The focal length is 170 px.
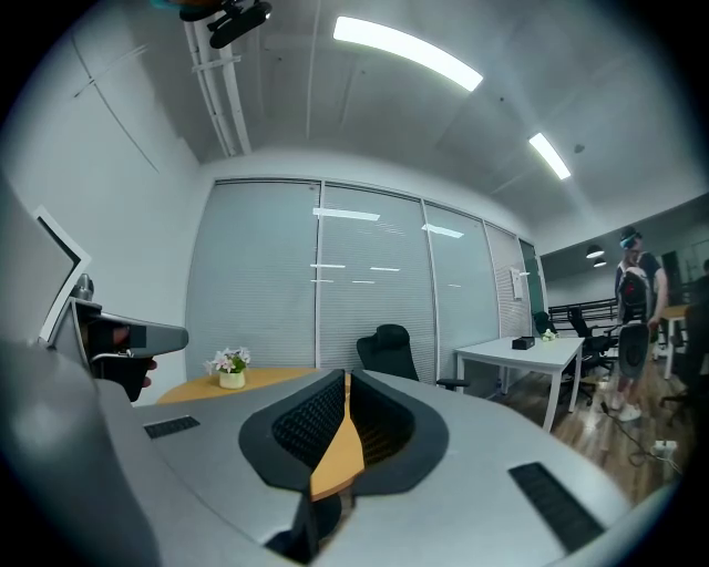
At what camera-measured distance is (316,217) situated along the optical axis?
52.99 inches

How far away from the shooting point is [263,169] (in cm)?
128.1

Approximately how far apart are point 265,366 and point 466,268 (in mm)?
2168

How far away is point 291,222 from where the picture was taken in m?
1.291

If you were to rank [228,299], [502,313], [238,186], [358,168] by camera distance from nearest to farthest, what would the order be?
[228,299]
[238,186]
[358,168]
[502,313]

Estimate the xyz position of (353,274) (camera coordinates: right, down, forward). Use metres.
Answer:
(0.012, -0.108, 1.350)

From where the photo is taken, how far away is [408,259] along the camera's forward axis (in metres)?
1.495

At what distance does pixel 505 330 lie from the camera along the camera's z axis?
1.726 m

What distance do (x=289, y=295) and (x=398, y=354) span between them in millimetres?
931

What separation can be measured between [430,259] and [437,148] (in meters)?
1.835

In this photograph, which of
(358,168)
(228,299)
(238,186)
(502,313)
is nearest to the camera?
(228,299)

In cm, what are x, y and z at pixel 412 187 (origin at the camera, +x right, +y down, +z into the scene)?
(67.9, -112.6, 166.8)

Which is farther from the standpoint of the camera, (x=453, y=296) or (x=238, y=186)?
(x=453, y=296)

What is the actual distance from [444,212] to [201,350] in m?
2.735

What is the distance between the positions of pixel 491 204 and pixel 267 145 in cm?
321.3

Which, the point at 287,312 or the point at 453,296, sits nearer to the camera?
the point at 287,312

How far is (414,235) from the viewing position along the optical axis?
155.8 centimetres

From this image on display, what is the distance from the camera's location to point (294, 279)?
1231 millimetres

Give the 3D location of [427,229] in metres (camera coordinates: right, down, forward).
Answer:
(0.777, -0.601, 1.610)

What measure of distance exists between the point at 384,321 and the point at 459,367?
92.0cm

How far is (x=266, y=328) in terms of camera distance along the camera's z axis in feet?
3.707

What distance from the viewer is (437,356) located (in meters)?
1.405
